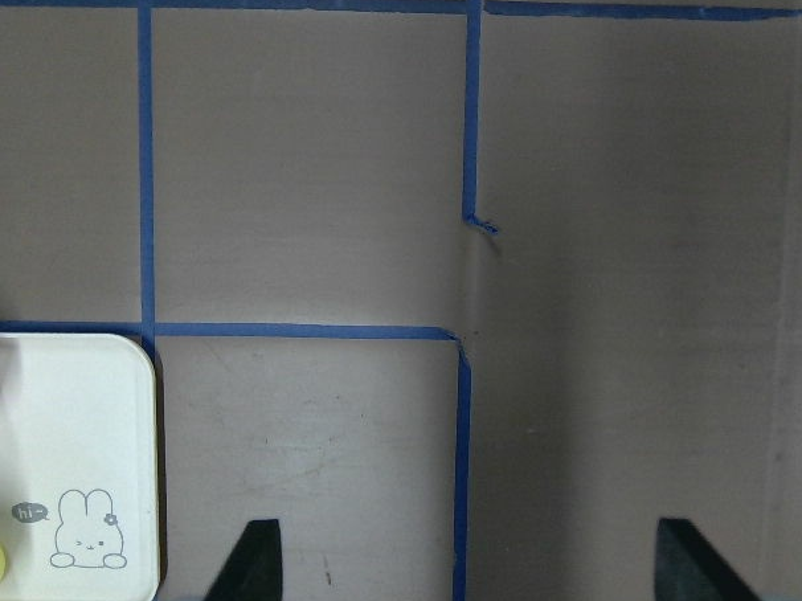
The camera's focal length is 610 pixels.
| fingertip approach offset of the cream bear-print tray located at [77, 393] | 30.2 centimetres. |
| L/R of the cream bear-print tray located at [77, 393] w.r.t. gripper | Left. |
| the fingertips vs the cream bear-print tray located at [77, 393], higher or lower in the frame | Lower. |
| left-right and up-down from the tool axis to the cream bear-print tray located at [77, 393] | Left 27.8 centimetres, down 3.8 centimetres. |
